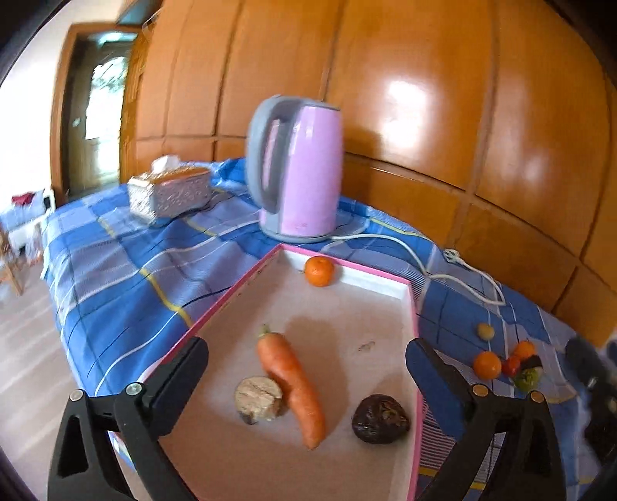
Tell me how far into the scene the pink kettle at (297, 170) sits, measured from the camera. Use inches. roughly 13.5 in
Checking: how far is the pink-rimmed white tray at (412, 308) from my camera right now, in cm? roughly 24.8 cm
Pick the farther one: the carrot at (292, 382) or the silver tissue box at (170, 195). the silver tissue box
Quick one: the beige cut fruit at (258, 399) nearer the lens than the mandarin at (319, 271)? yes
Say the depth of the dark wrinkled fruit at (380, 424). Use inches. roughly 5.2 in
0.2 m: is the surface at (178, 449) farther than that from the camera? no
